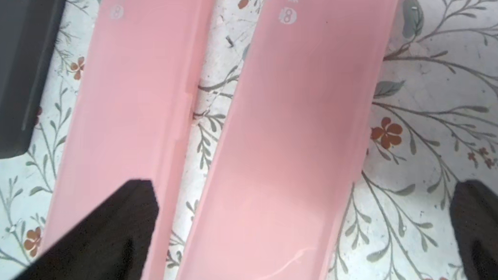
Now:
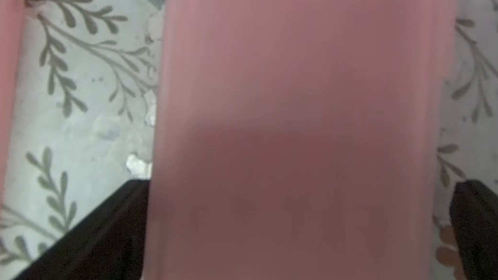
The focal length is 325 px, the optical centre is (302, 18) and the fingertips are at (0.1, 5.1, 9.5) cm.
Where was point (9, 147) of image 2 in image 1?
[178, 197]
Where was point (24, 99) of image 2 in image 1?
[187, 170]
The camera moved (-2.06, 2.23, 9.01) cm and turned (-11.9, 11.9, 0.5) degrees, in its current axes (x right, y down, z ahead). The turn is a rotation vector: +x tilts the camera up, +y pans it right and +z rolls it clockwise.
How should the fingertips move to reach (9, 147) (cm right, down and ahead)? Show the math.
Same point in image 1: (178, 197)
Lens distortion: small
With the camera's turn undone = (178, 197) rotated by (11.9, -11.9, -0.5) degrees = (110, 131)
Disparity in x = 110 - 9 = 101 px
Pixels from centre = 110 - 302 = -192 px
Depth = (focal length * move right - pixels from centre * move ahead) / disparity = (325 * (-2.06) - (-192) * 9.01) / 101 = (-669.5 - (-1729.92)) / 101 = 1060.42 / 101 = 10.5 cm
Right of the camera ≈ -9.5 cm
Down from the camera ≈ 3.9 cm
Offset = (right, down, depth) - fingertips = (-9.5, 3.9, 10.5) - (0.1, 5.1, 9.5) = (-9.6, -1.2, 1.0) cm
Between the fingers? no
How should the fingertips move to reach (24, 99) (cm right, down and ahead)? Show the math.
Same point in image 1: (187, 170)
Lens distortion: small
With the camera's turn undone = (187, 170) rotated by (11.9, -11.9, -0.5) degrees = (117, 106)
Disparity in x = 117 - 24 = 93 px
Pixels from centre = 117 - 302 = -185 px
Depth = (focal length * move right - pixels from centre * move ahead) / disparity = (325 * (-2.06) - (-185) * 9.01) / 93 = (-669.5 - (-1666.85)) / 93 = 997.35 / 93 = 10.7 cm
Right of the camera ≈ -9.2 cm
Down from the camera ≈ 2.5 cm
Offset = (right, down, depth) - fingertips = (-9.2, 2.5, 10.7) - (0.1, 5.1, 9.5) = (-9.3, -2.6, 1.2) cm
Between the fingers? no
